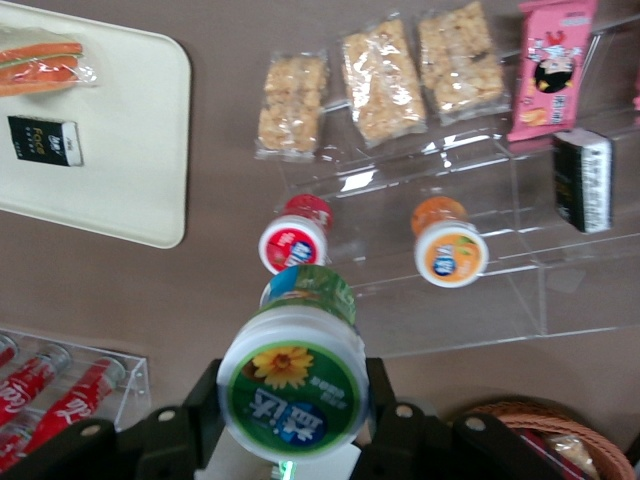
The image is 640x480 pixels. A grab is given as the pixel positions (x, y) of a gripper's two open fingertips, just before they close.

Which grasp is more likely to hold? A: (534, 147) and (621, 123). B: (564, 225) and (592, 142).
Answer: A

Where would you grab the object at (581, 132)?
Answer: [[535, 177], [621, 175]]

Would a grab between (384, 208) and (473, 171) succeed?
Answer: No

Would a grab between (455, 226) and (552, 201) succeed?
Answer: No

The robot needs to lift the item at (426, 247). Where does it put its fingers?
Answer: [[403, 256], [491, 227]]

